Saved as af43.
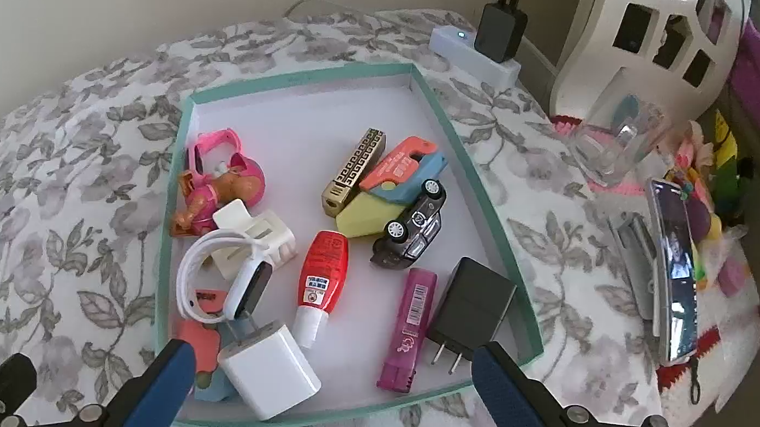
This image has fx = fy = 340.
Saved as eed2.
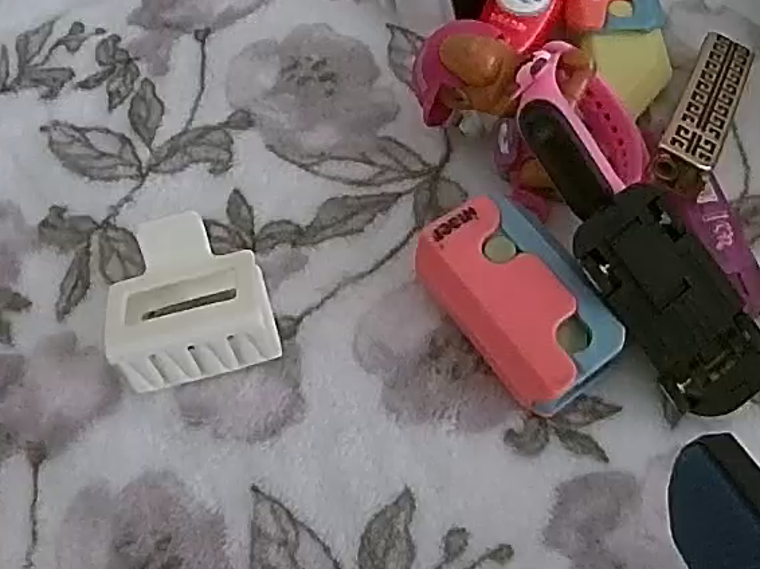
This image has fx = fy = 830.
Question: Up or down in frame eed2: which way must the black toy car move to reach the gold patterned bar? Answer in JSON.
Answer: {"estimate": "up"}

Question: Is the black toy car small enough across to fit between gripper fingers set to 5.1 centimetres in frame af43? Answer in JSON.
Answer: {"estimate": true}

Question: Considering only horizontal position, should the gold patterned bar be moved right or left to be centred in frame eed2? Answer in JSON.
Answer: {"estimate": "left"}

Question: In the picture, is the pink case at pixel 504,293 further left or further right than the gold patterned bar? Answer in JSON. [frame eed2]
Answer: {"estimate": "left"}

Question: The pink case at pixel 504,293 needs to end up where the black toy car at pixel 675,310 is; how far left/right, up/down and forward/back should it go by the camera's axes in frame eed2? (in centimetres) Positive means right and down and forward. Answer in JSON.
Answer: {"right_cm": 4.8, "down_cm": 0.4, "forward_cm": -1.9}

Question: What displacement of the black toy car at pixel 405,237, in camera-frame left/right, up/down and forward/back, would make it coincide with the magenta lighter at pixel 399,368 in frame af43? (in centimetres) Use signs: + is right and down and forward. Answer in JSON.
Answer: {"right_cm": -0.5, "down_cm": 7.6, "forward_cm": -1.7}

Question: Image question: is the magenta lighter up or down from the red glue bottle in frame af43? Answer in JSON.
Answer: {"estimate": "down"}

